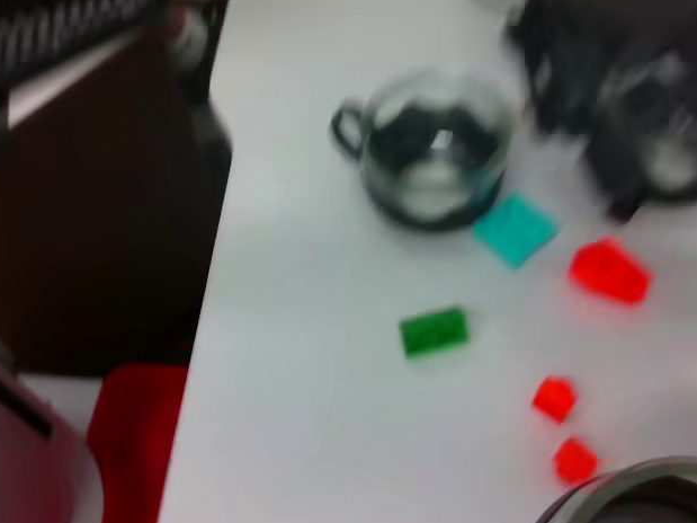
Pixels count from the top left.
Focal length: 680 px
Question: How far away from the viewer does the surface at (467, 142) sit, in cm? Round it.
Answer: 37

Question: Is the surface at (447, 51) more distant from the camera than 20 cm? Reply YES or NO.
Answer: YES

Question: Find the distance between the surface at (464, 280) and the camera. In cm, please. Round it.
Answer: 34

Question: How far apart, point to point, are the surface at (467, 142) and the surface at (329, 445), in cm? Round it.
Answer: 18

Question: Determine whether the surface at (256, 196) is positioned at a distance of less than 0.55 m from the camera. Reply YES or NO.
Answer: YES

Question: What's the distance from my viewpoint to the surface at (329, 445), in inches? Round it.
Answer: 12

